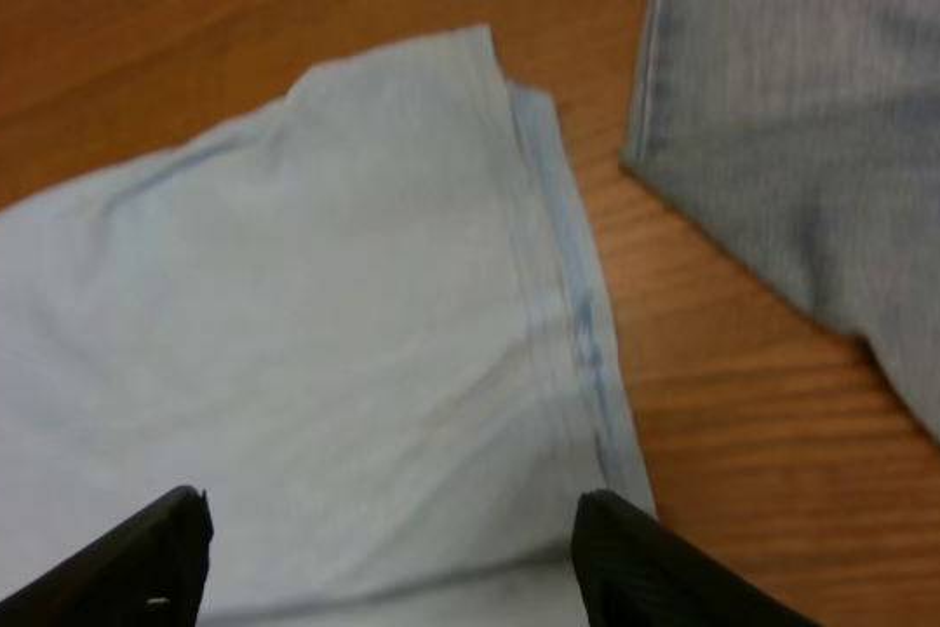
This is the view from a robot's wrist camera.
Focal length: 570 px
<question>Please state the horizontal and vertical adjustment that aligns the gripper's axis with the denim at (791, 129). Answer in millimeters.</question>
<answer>146 millimeters to the right and 46 millimeters up</answer>
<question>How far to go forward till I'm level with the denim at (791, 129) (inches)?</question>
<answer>About 5.6 inches</answer>
